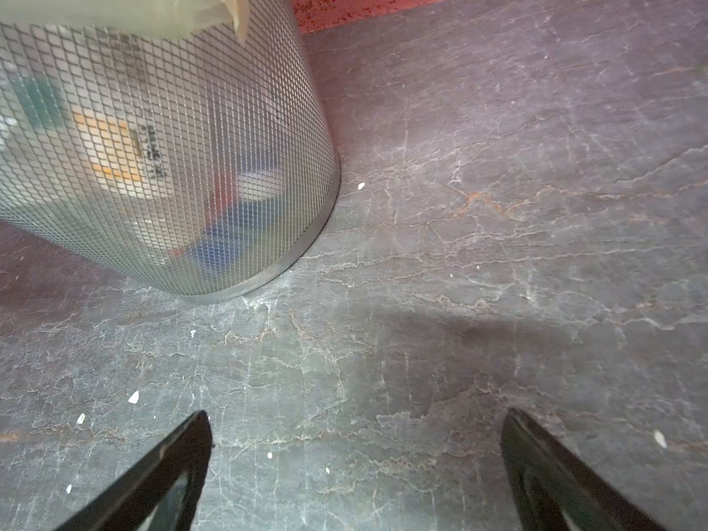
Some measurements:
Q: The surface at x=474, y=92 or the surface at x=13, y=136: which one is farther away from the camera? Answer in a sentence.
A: In this photo, of the surface at x=474, y=92 and the surface at x=13, y=136, the more distant one is the surface at x=474, y=92.
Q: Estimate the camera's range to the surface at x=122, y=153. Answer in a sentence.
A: The depth of the surface at x=122, y=153 is 13.3 centimeters.
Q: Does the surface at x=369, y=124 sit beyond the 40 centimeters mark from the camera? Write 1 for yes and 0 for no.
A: 0
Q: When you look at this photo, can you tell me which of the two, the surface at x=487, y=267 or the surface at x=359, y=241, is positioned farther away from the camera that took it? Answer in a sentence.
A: Seen from the camera, of the surface at x=487, y=267 and the surface at x=359, y=241 the further one is the surface at x=359, y=241.
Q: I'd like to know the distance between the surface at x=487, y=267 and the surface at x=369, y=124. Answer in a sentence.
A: From the surface at x=487, y=267 to the surface at x=369, y=124 it is 18.3 centimeters.
